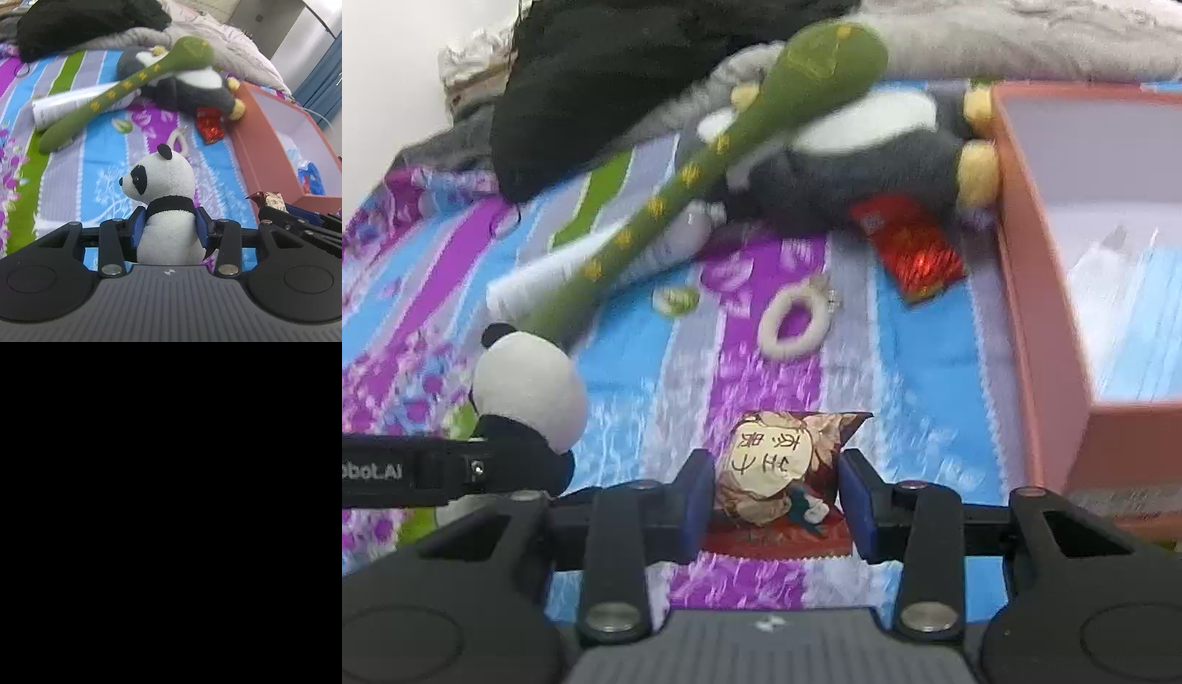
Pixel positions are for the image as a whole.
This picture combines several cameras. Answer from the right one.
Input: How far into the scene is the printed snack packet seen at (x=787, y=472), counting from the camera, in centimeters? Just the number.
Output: 14.0
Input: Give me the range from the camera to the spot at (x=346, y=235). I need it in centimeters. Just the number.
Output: 76.1
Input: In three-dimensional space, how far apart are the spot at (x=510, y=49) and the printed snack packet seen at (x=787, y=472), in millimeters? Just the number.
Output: 1973
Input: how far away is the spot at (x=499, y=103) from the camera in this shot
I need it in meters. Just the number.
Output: 0.704
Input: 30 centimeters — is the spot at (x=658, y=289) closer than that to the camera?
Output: no
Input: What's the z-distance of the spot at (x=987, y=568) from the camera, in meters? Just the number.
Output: 0.231
